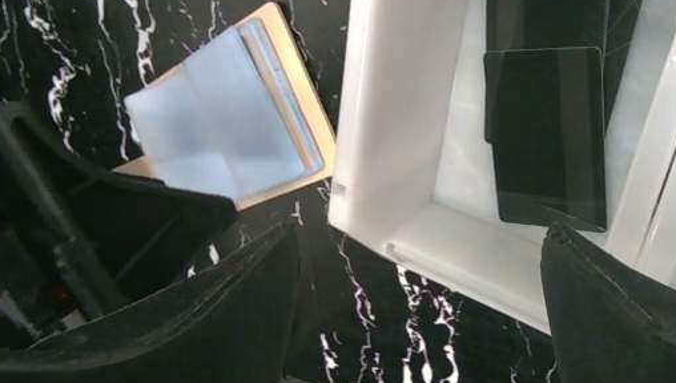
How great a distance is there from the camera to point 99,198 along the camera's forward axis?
0.249 m

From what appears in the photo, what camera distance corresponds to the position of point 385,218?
0.881ft

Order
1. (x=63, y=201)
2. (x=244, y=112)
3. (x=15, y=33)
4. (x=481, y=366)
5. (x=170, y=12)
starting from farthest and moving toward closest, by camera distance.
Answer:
(x=15, y=33) → (x=170, y=12) → (x=244, y=112) → (x=481, y=366) → (x=63, y=201)

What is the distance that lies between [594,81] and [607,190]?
0.164ft

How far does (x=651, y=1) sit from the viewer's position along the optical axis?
210 millimetres

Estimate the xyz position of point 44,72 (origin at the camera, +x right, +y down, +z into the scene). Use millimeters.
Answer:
(-239, -99, 511)

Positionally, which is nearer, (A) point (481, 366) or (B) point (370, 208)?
(B) point (370, 208)

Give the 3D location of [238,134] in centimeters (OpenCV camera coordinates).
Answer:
(-5.9, -3.5, 36.6)

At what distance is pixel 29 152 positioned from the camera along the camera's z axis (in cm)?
22.2

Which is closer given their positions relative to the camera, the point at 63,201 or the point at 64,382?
the point at 64,382

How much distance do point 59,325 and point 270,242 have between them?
160mm

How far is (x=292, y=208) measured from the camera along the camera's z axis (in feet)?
1.247

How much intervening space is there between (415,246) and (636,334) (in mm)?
194

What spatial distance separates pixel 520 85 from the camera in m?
0.252

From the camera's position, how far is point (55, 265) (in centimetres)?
24.1

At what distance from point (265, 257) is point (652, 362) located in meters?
0.075

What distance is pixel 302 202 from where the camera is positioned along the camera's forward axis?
372 millimetres

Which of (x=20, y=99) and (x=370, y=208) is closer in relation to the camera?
(x=370, y=208)

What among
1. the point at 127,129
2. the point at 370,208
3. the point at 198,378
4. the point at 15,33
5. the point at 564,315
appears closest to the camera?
the point at 198,378

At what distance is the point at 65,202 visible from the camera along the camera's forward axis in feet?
0.775

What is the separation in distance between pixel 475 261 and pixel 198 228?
13.2 cm

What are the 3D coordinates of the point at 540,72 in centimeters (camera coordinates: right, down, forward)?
(9.0, -5.3, 24.4)

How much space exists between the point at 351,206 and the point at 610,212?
11.6cm
